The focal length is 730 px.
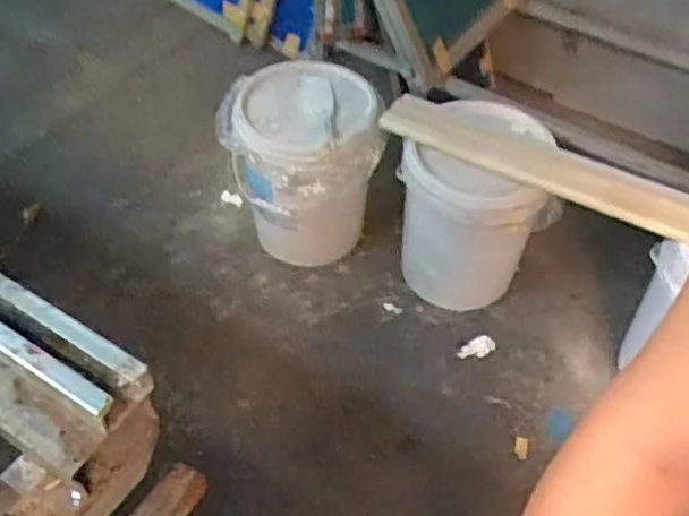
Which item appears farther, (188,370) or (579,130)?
(579,130)

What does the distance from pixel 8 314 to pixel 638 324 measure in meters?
1.23

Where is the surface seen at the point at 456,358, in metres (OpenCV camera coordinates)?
(0.235, 0.211, 1.527)

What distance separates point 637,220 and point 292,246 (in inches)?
26.68

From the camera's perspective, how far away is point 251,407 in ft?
4.48

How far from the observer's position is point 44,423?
1.713 ft

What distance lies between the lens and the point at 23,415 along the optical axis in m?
0.52

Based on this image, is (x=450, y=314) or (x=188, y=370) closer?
(x=188, y=370)

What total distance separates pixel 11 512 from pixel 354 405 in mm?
936

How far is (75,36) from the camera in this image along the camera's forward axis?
1.46 m

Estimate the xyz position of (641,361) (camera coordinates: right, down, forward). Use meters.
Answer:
(0.142, 0.050, 0.347)

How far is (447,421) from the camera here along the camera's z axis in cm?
142.7

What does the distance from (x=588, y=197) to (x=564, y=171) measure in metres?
0.07

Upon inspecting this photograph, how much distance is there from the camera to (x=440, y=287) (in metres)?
1.50

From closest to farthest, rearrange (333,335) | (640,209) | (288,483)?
(640,209)
(288,483)
(333,335)

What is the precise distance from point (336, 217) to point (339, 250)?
0.359 ft

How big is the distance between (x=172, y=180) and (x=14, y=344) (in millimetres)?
1136

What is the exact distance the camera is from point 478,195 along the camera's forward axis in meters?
1.30

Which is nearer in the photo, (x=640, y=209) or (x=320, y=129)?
(x=640, y=209)

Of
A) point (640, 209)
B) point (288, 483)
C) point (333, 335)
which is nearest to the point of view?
point (640, 209)

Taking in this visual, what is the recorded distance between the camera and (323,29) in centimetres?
172.3

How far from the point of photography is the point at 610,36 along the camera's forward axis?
1593mm

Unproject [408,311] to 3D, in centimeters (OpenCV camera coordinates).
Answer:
(13.8, 11.6, 156.6)
